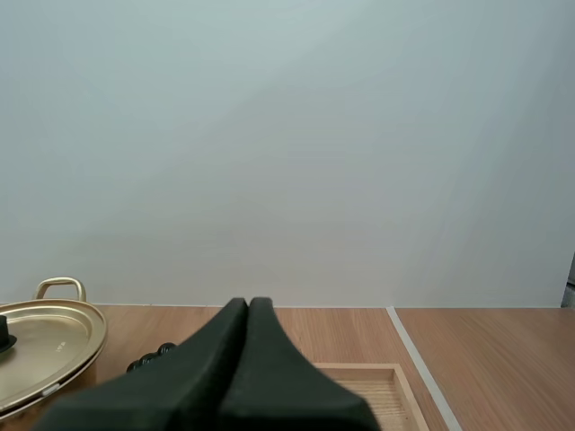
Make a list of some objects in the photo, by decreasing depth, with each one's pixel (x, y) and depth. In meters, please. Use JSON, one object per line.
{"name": "wooden tray", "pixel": [385, 387], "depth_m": 0.345}
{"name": "gold pot with lid", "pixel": [49, 348], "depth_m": 0.299}

